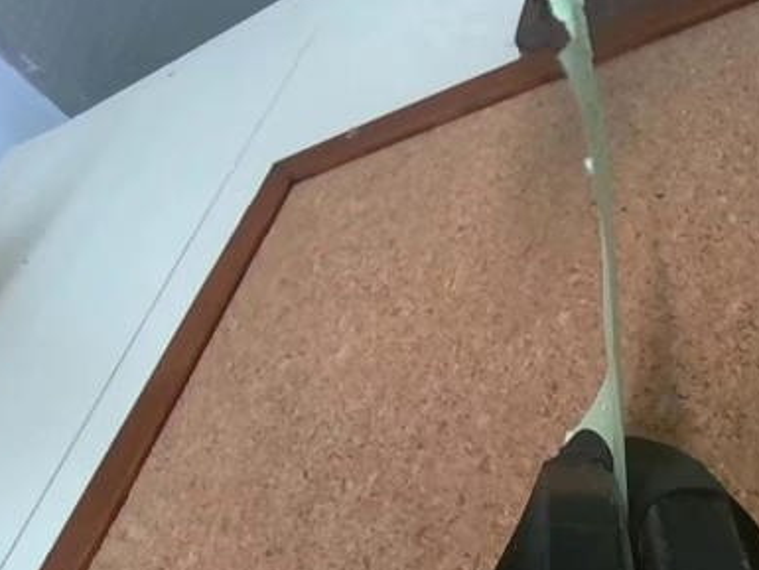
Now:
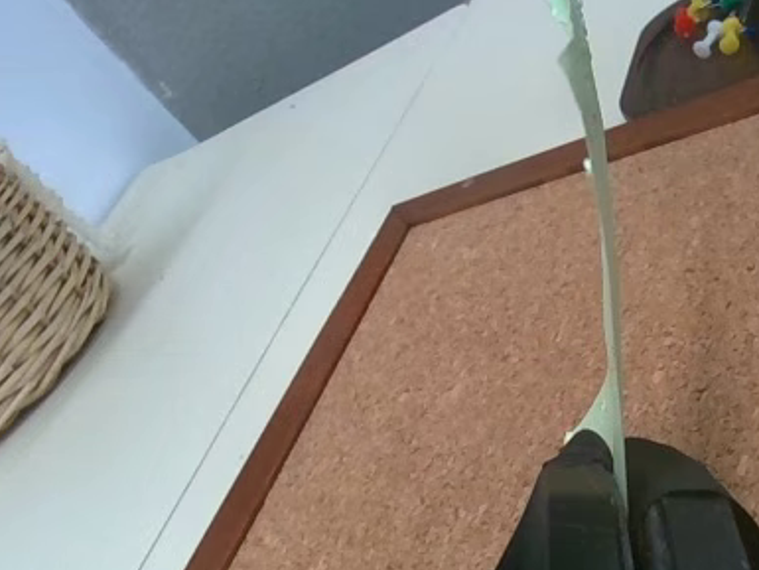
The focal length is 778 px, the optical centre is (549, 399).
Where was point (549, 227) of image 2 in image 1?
[441, 172]
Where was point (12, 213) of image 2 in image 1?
out of view
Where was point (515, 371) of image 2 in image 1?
[407, 325]
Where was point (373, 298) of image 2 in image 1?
[252, 262]
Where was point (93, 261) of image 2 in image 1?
out of view
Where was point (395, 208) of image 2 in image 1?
[276, 165]
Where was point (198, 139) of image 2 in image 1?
[68, 115]
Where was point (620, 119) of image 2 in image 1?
[515, 54]
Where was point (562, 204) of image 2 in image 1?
[456, 146]
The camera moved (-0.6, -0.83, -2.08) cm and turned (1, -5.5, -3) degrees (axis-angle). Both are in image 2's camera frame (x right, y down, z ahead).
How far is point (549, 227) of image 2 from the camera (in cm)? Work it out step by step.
Same point in image 1: (441, 172)
Lens distortion: small
Corrected for the turn = (441, 172) rotated by (-1, 5.5, 3) degrees = (528, 185)
Parallax in y = 185 - 227 = -42 px
Pixels from centre = 185 - 399 = -214 px
Depth = (focal length · move down - pixels from centre · move ahead) / parallax = (778 · (-0.83) - (-214) · (-2.08)) / (-42) = (-645.74 - 445.12) / (-42) = -1090.86 / (-42) = 26.0 cm
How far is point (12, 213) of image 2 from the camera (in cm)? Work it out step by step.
Same point in image 1: out of view, so can't triangulate
Depth ≈ 43.1 cm
